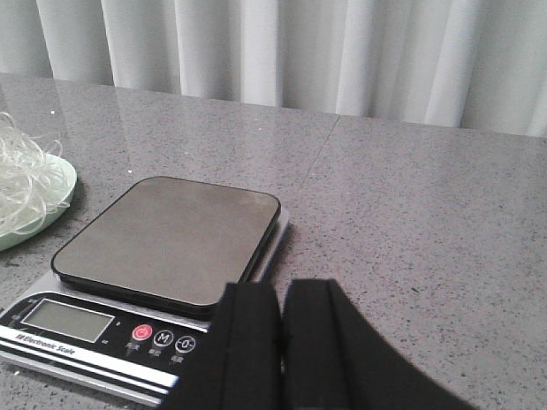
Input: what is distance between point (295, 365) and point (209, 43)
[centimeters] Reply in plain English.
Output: I get 67.9 cm.
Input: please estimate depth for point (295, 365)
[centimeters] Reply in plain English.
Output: Somewhere near 8.1 cm.
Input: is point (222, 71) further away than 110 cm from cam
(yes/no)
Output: no
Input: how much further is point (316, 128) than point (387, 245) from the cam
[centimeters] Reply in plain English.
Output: 22.8 cm behind.
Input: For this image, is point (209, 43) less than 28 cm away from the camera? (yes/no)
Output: no
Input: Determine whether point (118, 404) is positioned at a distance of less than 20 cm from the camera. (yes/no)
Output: no
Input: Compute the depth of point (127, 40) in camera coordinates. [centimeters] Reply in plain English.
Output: Roughly 71.8 cm from the viewpoint.
